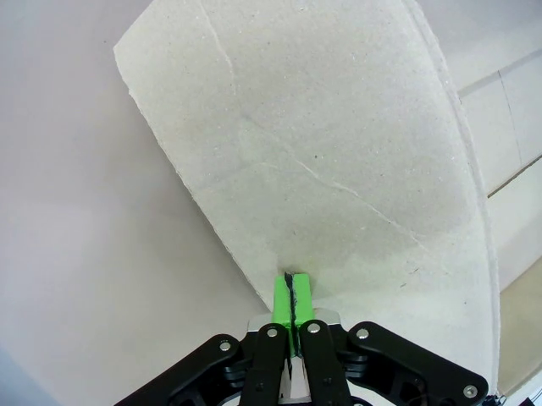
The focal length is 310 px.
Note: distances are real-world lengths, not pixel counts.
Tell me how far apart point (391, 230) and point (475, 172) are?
0.044 m

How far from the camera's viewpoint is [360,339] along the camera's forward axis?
9.4 centimetres

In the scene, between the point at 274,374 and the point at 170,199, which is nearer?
the point at 274,374

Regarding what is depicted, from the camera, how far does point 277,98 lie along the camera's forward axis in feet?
0.379

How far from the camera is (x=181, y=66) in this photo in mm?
125

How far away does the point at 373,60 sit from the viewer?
9.4 centimetres

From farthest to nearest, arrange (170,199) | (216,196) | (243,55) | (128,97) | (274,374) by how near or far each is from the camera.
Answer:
(170,199) > (128,97) > (216,196) > (243,55) > (274,374)

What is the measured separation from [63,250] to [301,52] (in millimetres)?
228

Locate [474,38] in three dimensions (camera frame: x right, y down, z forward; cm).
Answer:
(15.7, -12.9, 17.1)

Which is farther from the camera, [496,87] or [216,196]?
[496,87]

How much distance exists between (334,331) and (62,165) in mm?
208

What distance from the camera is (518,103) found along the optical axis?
7.46 inches

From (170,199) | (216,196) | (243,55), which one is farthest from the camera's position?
(170,199)

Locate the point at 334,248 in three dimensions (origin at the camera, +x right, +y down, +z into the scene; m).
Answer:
(0.030, 0.019, 0.140)

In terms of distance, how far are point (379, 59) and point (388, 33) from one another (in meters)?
0.010

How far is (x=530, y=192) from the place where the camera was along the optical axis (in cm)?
21.8

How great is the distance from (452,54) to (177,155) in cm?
20.1

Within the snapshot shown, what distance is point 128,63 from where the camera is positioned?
13.8 cm

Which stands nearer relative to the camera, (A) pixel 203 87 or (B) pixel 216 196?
(A) pixel 203 87

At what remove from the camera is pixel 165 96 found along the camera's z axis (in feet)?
0.449

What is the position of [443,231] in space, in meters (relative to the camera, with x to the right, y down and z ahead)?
(0.073, 0.010, 0.114)

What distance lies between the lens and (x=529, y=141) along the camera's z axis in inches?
7.92

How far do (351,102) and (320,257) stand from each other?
0.075 metres
